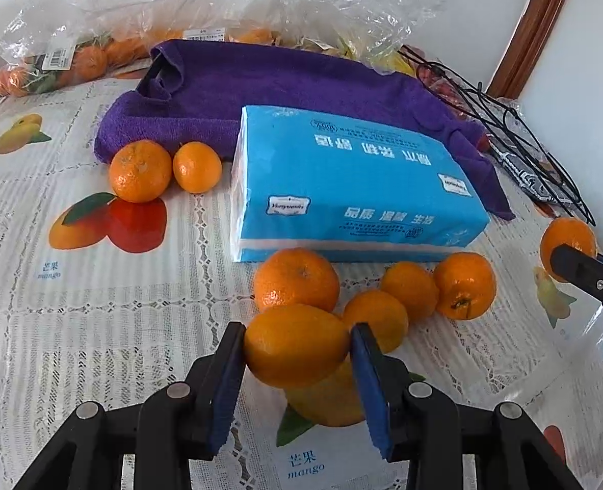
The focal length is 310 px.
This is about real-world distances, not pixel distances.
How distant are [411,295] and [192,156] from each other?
155 millimetres

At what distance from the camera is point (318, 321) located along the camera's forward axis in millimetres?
107

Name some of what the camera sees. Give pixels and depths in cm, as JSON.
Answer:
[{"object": "bagged fruit", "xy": [64, 67], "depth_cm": 22.9}, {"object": "purple towel", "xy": [282, 96], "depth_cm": 30.9}, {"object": "tissue pack", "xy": [354, 192], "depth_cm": 15.0}]

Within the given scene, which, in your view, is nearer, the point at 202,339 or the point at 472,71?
the point at 202,339

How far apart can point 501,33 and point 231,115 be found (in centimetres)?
66.9

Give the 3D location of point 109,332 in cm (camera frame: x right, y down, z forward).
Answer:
(-9.7, 4.4, 13.2)

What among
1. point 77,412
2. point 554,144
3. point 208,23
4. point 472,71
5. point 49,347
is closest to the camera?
point 77,412

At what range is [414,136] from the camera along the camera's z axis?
20.2cm

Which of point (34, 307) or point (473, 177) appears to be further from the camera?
point (473, 177)

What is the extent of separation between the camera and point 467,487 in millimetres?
116

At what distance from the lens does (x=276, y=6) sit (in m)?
0.302

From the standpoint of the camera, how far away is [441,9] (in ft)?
0.917

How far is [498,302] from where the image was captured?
0.211 metres

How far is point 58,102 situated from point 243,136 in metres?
0.260

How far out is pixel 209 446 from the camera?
2.45 inches

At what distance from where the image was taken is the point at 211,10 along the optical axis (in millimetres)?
289

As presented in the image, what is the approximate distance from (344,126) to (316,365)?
0.464 feet

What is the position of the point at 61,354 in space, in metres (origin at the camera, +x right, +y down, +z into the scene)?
(-0.120, 0.054, 0.116)
